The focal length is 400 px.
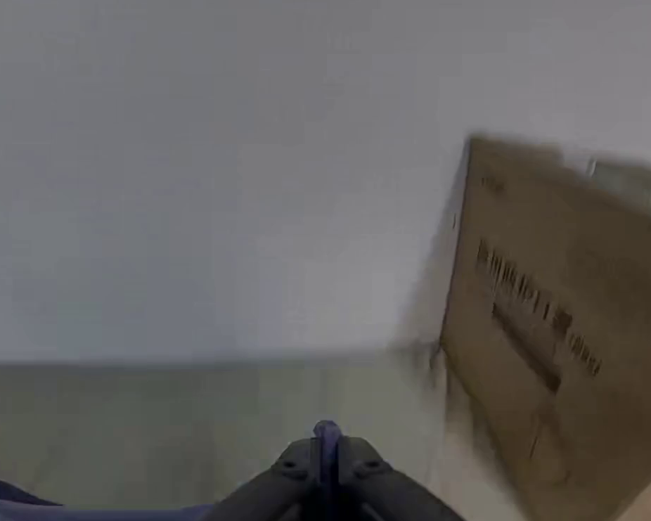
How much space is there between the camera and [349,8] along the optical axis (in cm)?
59.1

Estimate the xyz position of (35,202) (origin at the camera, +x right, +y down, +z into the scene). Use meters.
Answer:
(-0.579, -0.122, 0.661)

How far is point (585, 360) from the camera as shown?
1.434 feet

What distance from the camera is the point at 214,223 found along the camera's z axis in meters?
0.736

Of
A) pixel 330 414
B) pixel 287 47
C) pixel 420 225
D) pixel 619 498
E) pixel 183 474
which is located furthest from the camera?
pixel 420 225

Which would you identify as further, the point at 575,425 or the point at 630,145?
the point at 630,145

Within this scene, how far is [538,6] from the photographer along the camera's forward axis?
59.8 cm

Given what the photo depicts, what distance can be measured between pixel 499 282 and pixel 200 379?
601mm

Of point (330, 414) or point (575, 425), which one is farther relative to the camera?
point (330, 414)

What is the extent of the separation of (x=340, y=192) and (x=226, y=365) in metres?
0.419

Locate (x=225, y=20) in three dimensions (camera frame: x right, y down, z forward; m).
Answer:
(-0.165, -0.401, 0.577)

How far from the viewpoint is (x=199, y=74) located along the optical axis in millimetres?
611

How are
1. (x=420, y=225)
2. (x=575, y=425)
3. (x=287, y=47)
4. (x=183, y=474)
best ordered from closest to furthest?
(x=575, y=425) < (x=183, y=474) < (x=287, y=47) < (x=420, y=225)

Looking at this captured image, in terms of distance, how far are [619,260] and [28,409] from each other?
3.329 feet

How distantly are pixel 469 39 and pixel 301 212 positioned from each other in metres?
0.455

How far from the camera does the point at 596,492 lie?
0.376m

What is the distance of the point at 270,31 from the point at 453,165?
0.416m

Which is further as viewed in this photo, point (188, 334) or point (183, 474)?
point (188, 334)

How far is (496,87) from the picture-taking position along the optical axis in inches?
26.46

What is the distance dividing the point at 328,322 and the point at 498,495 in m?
0.496

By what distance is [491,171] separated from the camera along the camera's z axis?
67.9 centimetres

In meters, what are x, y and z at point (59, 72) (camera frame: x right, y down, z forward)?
(-0.473, -0.342, 0.563)

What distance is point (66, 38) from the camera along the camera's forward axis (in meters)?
0.539
